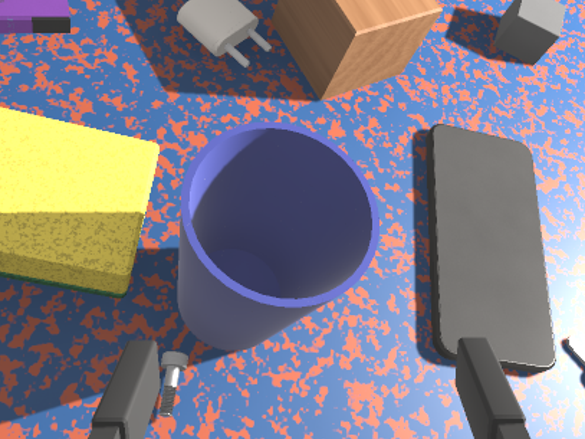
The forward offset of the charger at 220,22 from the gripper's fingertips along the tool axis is 271 millimeters.
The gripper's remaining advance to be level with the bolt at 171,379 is 128 millimeters.
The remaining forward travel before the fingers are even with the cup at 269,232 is 172 millimeters.
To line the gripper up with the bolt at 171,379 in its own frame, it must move 90 millimeters down.
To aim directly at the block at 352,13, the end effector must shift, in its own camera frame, up.
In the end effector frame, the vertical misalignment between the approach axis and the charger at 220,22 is 48 millimeters up.
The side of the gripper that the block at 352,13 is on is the right.
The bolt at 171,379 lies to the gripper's left.
